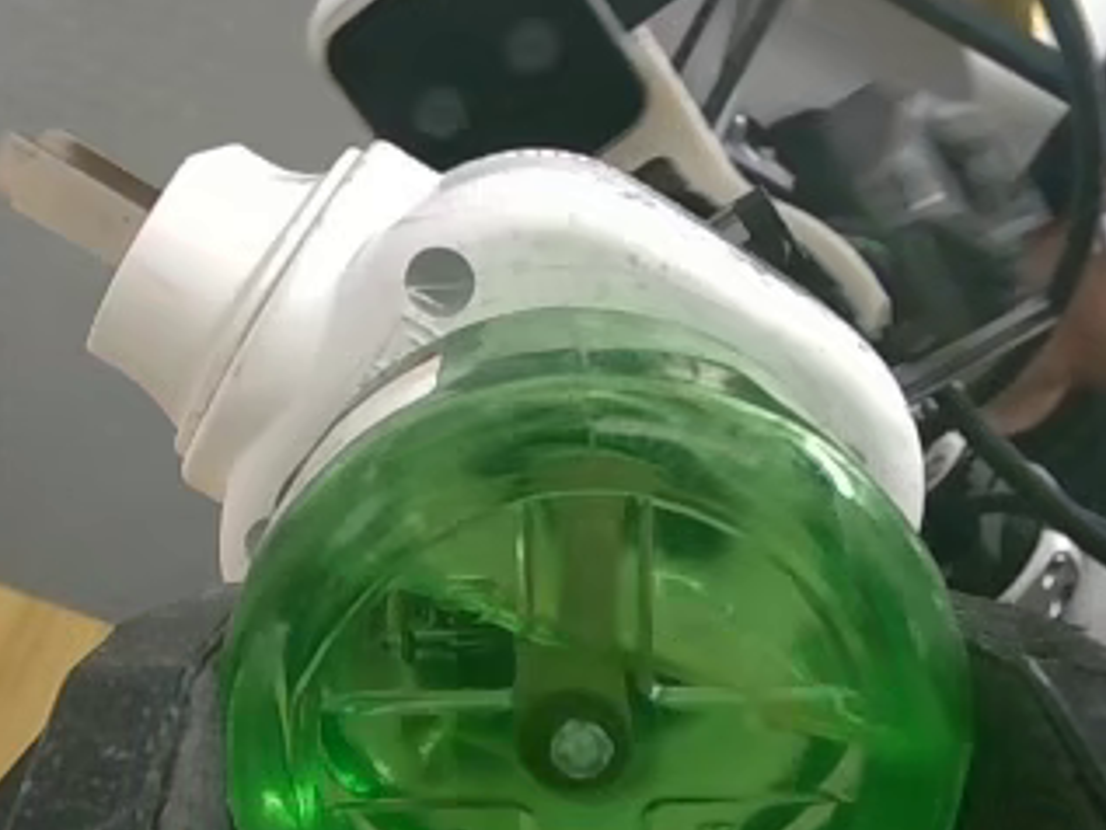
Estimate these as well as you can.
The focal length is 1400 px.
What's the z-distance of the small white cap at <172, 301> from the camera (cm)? About 12.1 cm from the camera.
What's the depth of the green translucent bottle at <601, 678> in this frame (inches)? Approximately 3.2 in.
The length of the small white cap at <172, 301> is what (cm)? That's around 2.4 cm.
